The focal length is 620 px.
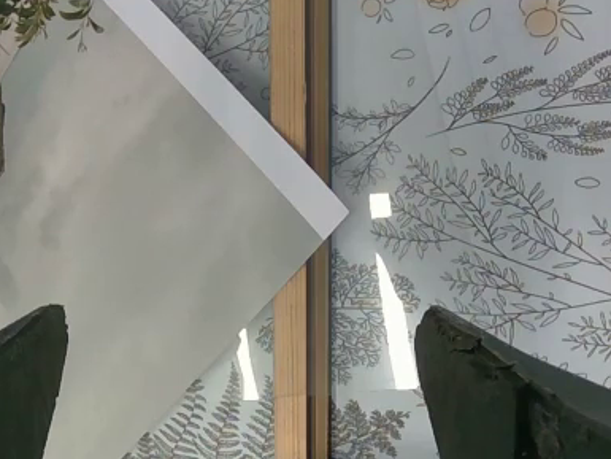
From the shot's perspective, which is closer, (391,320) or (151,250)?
(391,320)

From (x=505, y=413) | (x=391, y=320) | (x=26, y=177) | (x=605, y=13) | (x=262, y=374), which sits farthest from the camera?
(x=26, y=177)

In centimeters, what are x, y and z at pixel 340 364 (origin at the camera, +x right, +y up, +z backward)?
(1.5, -6.0, -27.6)

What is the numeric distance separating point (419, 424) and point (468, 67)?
0.485 ft

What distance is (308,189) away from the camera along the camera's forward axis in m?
0.250

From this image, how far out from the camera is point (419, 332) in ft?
0.495

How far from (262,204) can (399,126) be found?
65mm

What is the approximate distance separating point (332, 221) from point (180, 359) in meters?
0.113

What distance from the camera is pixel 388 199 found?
26.3cm

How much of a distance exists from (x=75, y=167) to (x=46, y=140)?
2.2cm

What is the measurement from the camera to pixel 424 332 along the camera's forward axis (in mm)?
148

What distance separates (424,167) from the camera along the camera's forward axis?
257 mm

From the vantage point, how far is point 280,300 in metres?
0.262

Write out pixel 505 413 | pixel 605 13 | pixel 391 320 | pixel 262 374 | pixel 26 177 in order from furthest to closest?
pixel 26 177 > pixel 262 374 > pixel 391 320 > pixel 605 13 > pixel 505 413

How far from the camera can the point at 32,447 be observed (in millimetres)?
122

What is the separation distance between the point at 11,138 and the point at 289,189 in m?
0.166

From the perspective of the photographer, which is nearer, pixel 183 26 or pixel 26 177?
pixel 183 26

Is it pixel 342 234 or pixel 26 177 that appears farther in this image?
pixel 26 177

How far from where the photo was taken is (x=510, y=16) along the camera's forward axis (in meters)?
0.242

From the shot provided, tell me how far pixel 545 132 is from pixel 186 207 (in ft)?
0.511

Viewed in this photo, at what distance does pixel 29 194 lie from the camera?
0.320 meters

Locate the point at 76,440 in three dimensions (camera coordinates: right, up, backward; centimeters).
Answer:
(-12.5, -11.6, -32.7)

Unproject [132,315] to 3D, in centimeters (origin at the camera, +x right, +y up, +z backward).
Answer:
(-8.8, -4.3, -30.7)
